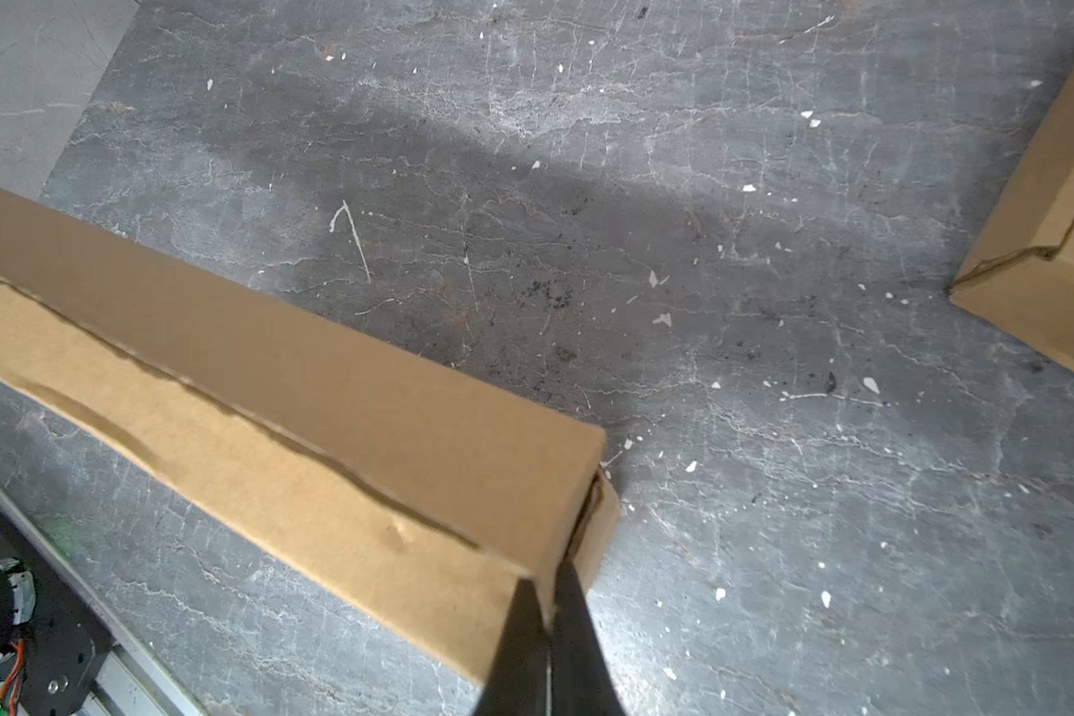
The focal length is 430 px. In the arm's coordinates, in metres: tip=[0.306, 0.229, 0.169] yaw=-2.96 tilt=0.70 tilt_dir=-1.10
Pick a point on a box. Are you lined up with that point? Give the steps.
Box: pixel (1057, 220)
Going straight down, the gripper lands at: (611, 484)
Error right in the image ≈ 0.189 m
Error up in the image ≈ 0.108 m
Image right, in the arm's axes = (cos(yaw), sin(yaw)) = (cos(-2.96), sin(-2.96)) = (-0.984, -0.181)
Image up, in the arm's axes = (-sin(yaw), cos(yaw)) = (0.181, -0.984)
Move = error right · image right + error up · image up = 0.189 · (-0.984, -0.181) + 0.108 · (0.181, -0.984) = (-0.166, -0.140) m
New position = tip + move = (0.306, 0.229) + (-0.166, -0.140) = (0.140, 0.089) m
Length of the move = √((-0.166)² + (-0.140)²) = 0.217 m
Lined up (within 0.02 m)? 0.217 ≥ 0.02, so no
